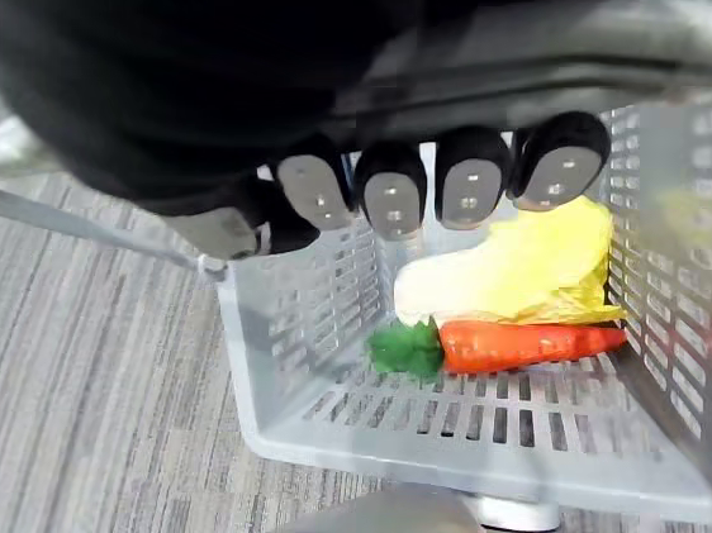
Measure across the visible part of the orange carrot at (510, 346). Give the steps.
True size: about 14.2 cm
Edge pixels: (442, 346), (620, 346)
Apparent size = 620 - 442 = 178 px
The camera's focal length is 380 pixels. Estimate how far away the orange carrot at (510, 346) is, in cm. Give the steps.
Distance from the camera = focal length * true size / apparent size = 380 * 14.2 / 178 = 30.3 cm
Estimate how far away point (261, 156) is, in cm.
7.1
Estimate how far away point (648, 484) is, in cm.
20.4
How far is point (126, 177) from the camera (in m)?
0.067
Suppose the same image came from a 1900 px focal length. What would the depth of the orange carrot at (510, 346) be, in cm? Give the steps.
Distance from the camera = focal length * true size / apparent size = 1900 * 14.2 / 178 = 151.6 cm
